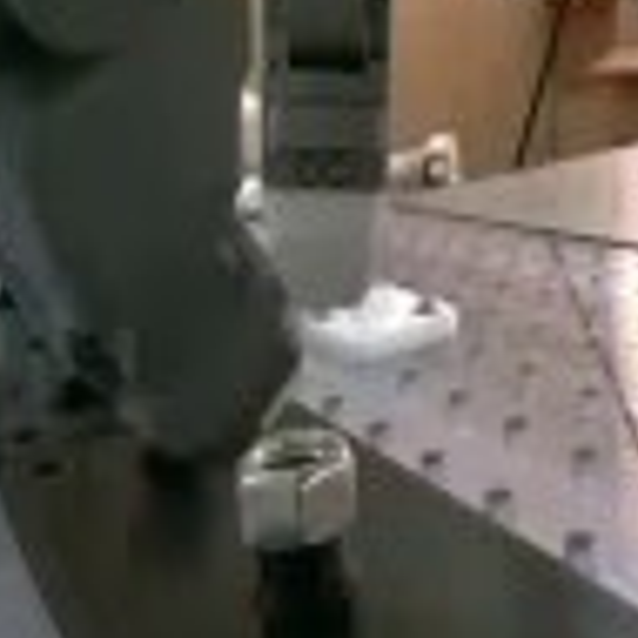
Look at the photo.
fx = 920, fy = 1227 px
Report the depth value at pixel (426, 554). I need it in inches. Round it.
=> 6 inches
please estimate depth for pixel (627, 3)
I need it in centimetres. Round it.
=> 304 centimetres
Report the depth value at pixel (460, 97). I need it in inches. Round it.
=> 123 inches
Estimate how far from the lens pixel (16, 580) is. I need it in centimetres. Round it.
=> 19 centimetres
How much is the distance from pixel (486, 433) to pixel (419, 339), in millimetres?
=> 70 millimetres
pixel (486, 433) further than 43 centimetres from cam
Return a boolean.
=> false
